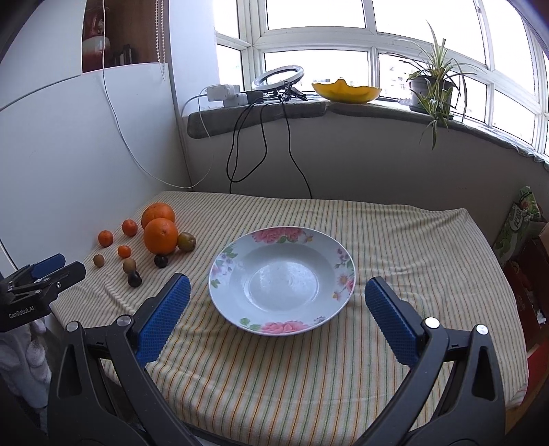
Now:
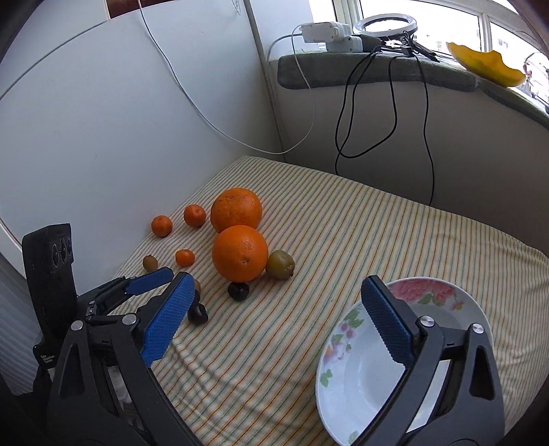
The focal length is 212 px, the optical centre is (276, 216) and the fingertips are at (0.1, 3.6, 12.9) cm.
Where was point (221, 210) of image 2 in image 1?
[148, 214]
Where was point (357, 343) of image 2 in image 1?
[235, 267]
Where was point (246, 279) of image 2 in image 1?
[165, 250]
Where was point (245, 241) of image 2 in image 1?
[163, 222]
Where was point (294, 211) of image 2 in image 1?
[197, 215]
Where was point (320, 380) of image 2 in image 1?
[211, 283]
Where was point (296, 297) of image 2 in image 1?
[198, 258]
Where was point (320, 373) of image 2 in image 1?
[210, 279]
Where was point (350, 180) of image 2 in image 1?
[235, 194]
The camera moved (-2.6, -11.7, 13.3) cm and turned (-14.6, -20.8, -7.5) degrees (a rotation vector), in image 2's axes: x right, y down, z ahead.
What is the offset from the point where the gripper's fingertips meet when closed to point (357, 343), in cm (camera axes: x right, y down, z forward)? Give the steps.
In image 1: (235, 267)
Lens distortion: too large to triangulate
Depth ≈ 15.3 cm
Right of the camera ≈ 7.1 cm
Down from the camera ≈ 11.2 cm
From the fingertips = (right, down, depth) − fingertips = (7.1, 11.2, 15.3) − (0.1, 3.6, 12.9) = (7.0, 7.6, 2.4) cm
Between the fingers? no
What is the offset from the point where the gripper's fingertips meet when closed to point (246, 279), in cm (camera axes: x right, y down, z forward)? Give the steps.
In image 1: (165, 250)
Lens distortion: large, but it has little effect on this depth
Without the rotation = (165, 250) rotated by (14.6, 20.8, 7.5) degrees = (251, 186)
Shift in y = 186 − 279 = -93 px
Pixels from centre = 186 − 216 = -30 px
Depth = (focal length × move down − pixels from centre × move ahead) ÷ shift = (212 × (-11.7) − (-30) × 13.3) ÷ (-93) = (-2480.4 − (-399)) ÷ (-93) = -2081.4 ÷ (-93) = 22.4 cm
Right of the camera ≈ -3.3 cm
Down from the camera ≈ 6.9 cm
From the fingertips = (right, down, depth) − fingertips = (-3.3, 6.9, 22.4) − (0.1, 3.6, 12.9) = (-3.4, 3.3, 9.5) cm
Between the fingers? no
